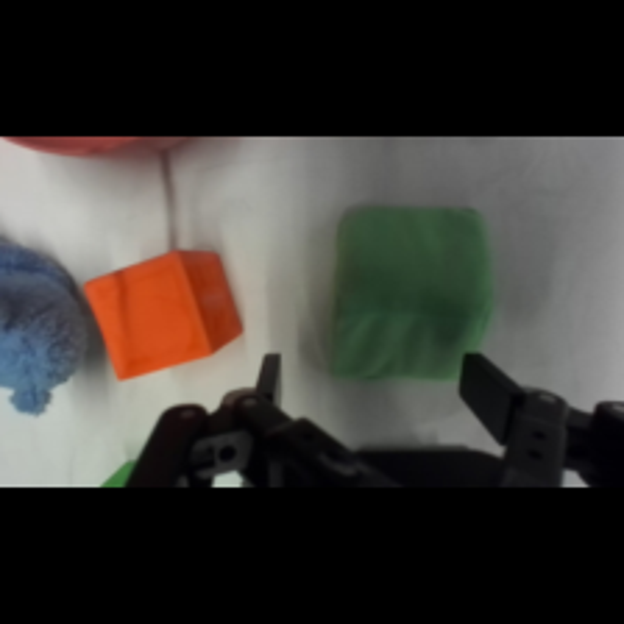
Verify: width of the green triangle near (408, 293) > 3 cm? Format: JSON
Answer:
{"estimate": true}
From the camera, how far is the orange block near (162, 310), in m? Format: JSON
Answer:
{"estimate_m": 0.171}
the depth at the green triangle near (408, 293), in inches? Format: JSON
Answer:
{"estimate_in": 6.1}
